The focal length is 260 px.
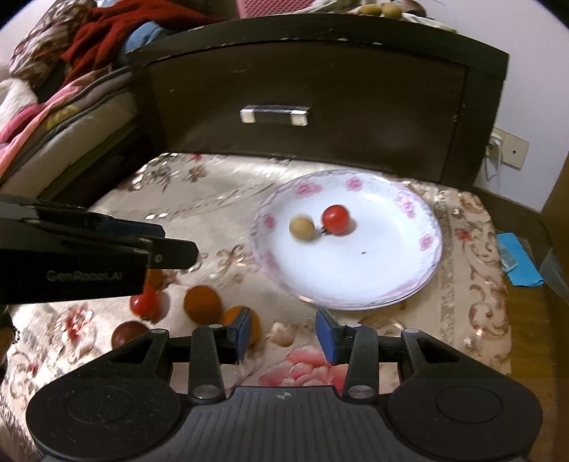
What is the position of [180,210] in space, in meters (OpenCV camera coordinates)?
(-0.141, -0.054, 0.330)

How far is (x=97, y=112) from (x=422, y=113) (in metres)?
0.483

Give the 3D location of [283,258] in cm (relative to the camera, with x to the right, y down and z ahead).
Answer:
(-0.3, 0.7, 24.6)

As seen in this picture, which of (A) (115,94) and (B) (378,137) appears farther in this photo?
(A) (115,94)

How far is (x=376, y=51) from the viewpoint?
211mm

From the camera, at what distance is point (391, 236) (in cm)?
25.3

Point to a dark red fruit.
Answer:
[128,332]

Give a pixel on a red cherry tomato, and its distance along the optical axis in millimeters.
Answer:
(335, 219), 252 millimeters

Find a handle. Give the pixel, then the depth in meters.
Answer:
(274, 114), 0.300 meters

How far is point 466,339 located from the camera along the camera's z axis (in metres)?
0.178

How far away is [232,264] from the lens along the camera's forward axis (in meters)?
0.264

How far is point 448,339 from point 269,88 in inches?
13.42

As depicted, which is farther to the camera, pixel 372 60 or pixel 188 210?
pixel 188 210

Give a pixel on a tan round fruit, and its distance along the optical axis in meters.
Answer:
[301,228], 0.257 meters

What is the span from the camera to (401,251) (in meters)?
0.238

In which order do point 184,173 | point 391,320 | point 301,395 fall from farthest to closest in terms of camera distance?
1. point 184,173
2. point 391,320
3. point 301,395

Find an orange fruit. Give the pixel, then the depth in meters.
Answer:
(201, 303), 0.210 meters

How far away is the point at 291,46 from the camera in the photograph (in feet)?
0.780

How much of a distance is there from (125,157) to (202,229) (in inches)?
10.73

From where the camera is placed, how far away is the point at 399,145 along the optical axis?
284mm

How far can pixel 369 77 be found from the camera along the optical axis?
0.778ft

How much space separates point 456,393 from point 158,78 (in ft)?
1.575
